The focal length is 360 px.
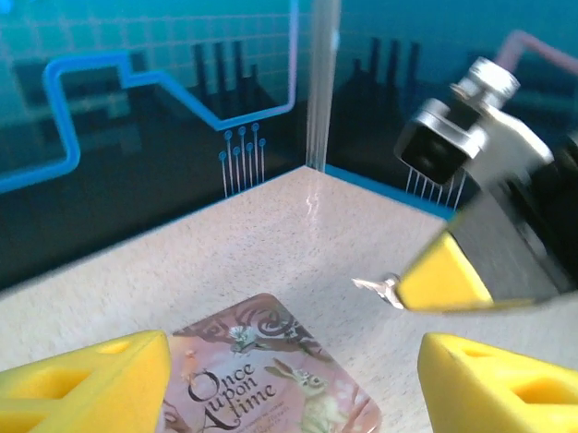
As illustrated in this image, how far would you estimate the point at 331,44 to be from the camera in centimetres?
79.2

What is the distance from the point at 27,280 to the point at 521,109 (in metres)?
0.845

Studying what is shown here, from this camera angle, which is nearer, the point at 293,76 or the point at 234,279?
the point at 234,279

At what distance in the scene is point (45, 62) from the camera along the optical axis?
0.465 metres

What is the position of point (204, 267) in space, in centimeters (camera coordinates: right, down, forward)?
(-13.4, 8.0, 56.8)

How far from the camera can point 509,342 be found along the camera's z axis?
0.452 m

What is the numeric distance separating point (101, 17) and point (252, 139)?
1.176 feet

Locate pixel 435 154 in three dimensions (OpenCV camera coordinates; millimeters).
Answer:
(90, -38, 221)

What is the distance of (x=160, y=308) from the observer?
49.0cm

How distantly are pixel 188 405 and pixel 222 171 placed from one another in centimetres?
53.1

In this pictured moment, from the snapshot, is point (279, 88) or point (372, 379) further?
point (279, 88)

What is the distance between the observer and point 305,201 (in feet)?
2.477

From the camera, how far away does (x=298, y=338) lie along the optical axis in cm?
34.8

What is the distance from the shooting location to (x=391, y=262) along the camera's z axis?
1.927 ft

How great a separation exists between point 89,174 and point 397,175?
2.027 feet

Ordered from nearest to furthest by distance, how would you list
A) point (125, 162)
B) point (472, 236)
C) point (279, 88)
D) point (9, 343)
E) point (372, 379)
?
point (472, 236)
point (372, 379)
point (9, 343)
point (125, 162)
point (279, 88)

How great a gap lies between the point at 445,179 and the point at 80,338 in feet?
1.496

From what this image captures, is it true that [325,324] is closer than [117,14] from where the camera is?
Yes

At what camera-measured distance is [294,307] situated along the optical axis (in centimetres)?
49.8

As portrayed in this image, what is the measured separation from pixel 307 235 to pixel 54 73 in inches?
17.68

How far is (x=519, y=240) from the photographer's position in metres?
0.170

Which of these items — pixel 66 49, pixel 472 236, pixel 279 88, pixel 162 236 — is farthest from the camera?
pixel 279 88

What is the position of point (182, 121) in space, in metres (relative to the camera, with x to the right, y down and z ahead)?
(-0.191, -0.170, 0.642)
